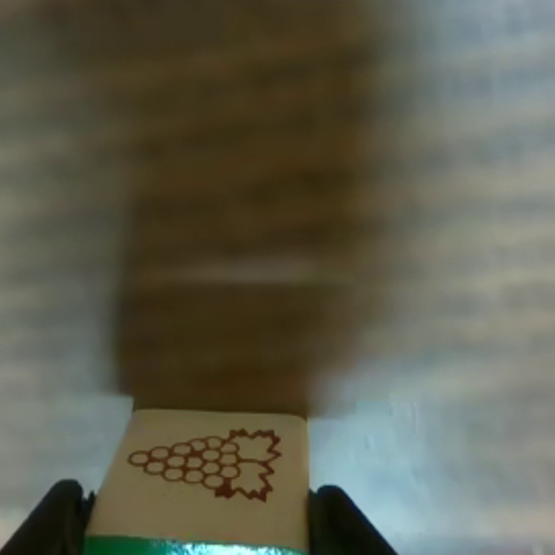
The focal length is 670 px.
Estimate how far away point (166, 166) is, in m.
0.10
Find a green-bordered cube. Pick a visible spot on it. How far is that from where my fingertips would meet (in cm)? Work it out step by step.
Where the fingertips would meet: at (217, 520), depth ≈ 9.5 cm
Green-bordered cube: at (195, 537), depth ≈ 8.1 cm
Ahead = object depth - fingertip depth = 8.1 - 9.5 = -1.4 cm
Right of the fingertips ≈ -0.3 cm
Down from the fingertips ≈ -0.3 cm
Total distance = √(ahead² + right² + down²) = √((-1.4)² + (-0.3)² + (-0.3)²) = 1.5 cm
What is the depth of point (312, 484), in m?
0.11
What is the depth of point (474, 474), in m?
0.11
